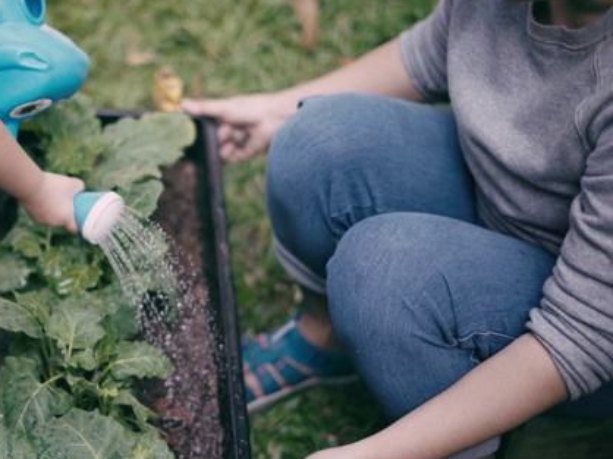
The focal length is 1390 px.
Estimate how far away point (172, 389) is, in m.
1.823
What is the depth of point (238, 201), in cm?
226.4
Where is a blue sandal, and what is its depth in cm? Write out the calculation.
Position in the image: (288, 365)
Endpoints: (242, 371), (348, 360)
Size in the image = √((348 - 242)² + (371 - 360)²) = 107 px
Physical size ≈ 15.0 cm
Distance from the camera = focal length × physical size / size in the image = 1390 × 15.0 / 107 = 194.9 cm
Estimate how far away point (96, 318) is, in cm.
169.7
